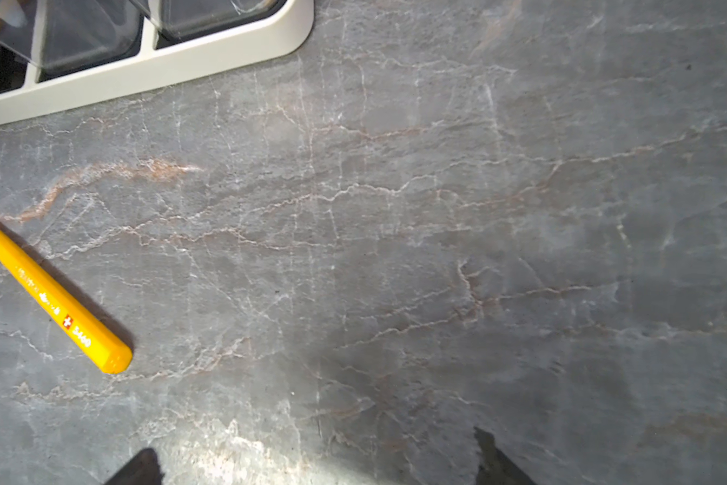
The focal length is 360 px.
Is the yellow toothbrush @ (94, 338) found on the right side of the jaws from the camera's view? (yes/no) No
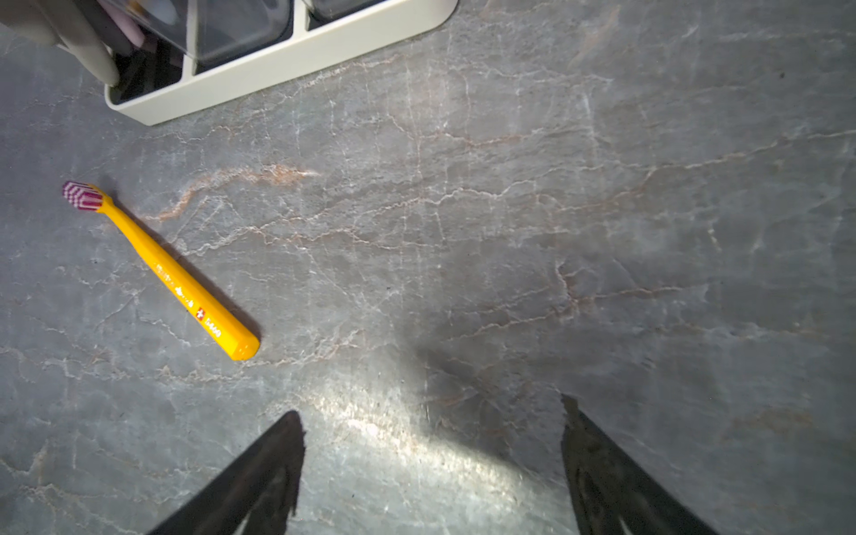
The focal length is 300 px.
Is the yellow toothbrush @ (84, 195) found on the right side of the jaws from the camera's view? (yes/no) No
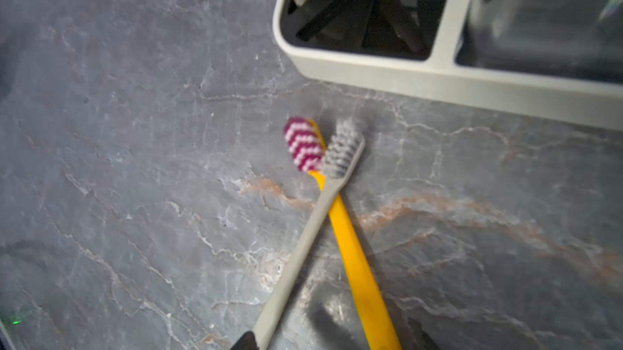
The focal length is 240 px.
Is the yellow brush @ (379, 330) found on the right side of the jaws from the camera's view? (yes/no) Yes
